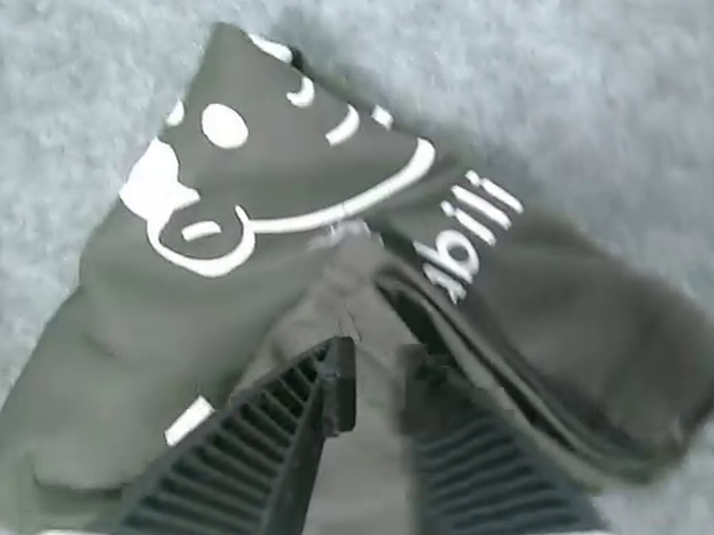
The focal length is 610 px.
Prompt: Quick one: the dark shirt @ (262, 243) nearer the lens than the spot at pixel (29, 164)? Write 1 for yes and 0 for no.
Response: 1

Prompt: Range to the spot at pixel (670, 59) (cm)? Roughly is fine.
Response: 19 centimetres.

Prompt: how much further back is the spot at pixel (138, 426) compared to the spot at pixel (190, 468)
Give it in cm. Roughly is fine.
Response: 8 centimetres.

Prompt: The spot at pixel (391, 250) — depth (cm)? Roughly is fine.
Response: 17 centimetres.

Prompt: depth of the spot at pixel (591, 314)
Give it in cm. Roughly is fine.
Response: 17 centimetres.

